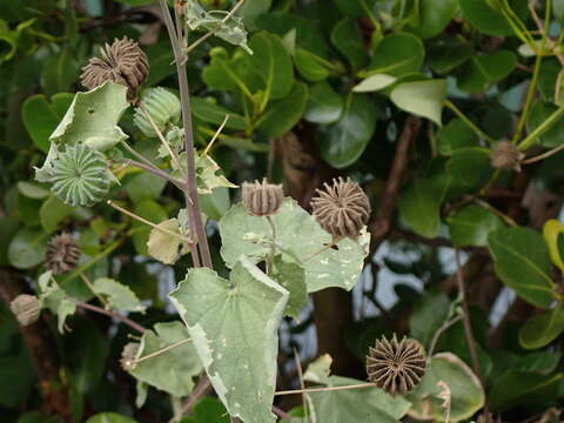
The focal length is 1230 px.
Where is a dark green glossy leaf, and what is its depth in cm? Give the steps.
Pixel: (523, 263)
Edge pixels: (503, 229), (548, 306)
Size in pixels = sqrt((548 - 503)**2 + (306 - 229)**2) = 89 px
Physical size ~ 3.6 cm
Depth = focal length * physical size / size in pixels = 1230 * 3.6 / 89 = 49.8 cm
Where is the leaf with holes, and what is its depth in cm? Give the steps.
Pixel: (295, 244)
Edge pixels: (220, 222), (362, 264)
Size in pixels = sqrt((362 - 220)**2 + (264 - 222)**2) = 148 px
Physical size ~ 4.7 cm
Depth = focal length * physical size / size in pixels = 1230 * 4.7 / 148 = 39.1 cm
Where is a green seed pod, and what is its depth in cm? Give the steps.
Pixel: (80, 176)
Edge pixels: (76, 145), (85, 205)
Size in pixels = sqrt((85 - 76)**2 + (205 - 145)**2) = 61 px
Physical size ~ 1.7 cm
Depth = focal length * physical size / size in pixels = 1230 * 1.7 / 61 = 34.3 cm
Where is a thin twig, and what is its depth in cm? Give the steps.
Pixel: (468, 323)
Edge pixels: (455, 249), (487, 415)
Size in pixels = sqrt((487 - 455)**2 + (415 - 249)**2) = 169 px
Physical size ~ 7.0 cm
Depth = focal length * physical size / size in pixels = 1230 * 7.0 / 169 = 50.9 cm
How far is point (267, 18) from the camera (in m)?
0.498
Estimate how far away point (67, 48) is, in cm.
52.3
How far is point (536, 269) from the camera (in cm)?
49.8
